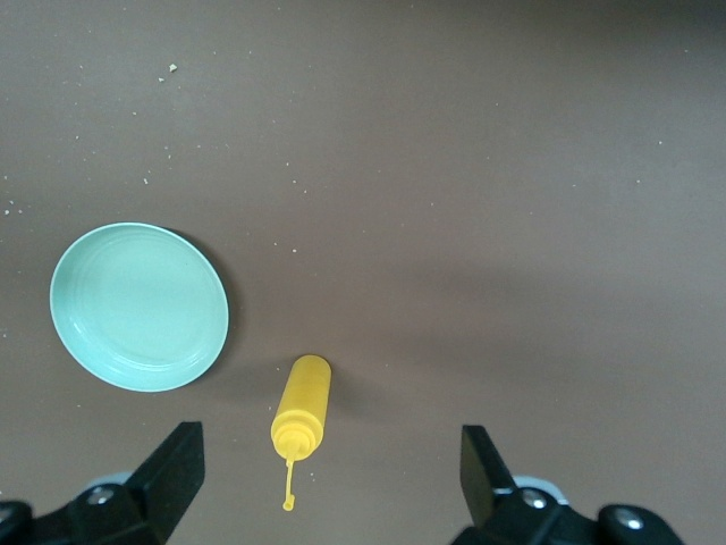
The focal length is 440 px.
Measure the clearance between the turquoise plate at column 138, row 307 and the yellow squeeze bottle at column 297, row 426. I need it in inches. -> 3.2
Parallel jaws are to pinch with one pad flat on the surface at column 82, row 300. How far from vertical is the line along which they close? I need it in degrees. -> 16
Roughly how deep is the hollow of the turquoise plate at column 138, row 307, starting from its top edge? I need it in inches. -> 0.8
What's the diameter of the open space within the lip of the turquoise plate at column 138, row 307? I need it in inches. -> 7.4
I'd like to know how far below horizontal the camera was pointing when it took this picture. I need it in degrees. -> 77
